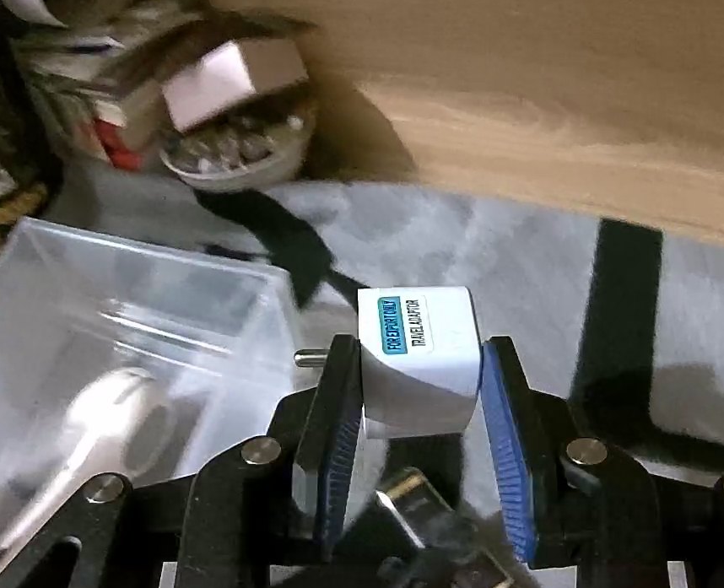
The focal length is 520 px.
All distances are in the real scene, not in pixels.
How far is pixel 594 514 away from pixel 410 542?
0.156m

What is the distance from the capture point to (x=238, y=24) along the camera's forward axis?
11.97 inches

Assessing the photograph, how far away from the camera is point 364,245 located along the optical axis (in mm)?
310

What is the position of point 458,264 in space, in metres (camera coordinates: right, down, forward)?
(0.055, -0.017, 0.293)

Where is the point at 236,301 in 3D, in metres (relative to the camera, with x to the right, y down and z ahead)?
(-0.056, 0.004, 0.229)

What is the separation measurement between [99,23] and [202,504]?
349 mm

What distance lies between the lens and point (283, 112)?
333 mm

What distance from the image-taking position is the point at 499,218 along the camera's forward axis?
311 millimetres

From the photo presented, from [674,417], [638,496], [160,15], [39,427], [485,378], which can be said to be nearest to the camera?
[638,496]

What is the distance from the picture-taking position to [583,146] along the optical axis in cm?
31.2

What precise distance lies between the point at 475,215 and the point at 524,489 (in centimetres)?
25.7

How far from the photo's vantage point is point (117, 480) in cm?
7.4

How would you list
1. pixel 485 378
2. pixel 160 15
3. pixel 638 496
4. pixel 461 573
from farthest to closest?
1. pixel 160 15
2. pixel 461 573
3. pixel 485 378
4. pixel 638 496

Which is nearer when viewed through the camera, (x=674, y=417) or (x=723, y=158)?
(x=674, y=417)

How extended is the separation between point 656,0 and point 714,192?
0.142 meters

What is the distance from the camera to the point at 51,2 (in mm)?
282

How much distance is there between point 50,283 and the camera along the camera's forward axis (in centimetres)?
26.2

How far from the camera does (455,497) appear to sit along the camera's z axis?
0.215 metres

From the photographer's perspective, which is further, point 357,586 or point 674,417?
point 674,417

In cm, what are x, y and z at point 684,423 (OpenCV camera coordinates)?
(15.5, 6.9, 21.6)

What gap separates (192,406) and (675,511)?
232mm

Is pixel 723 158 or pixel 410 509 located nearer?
pixel 410 509

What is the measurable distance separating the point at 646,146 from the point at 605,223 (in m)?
0.061
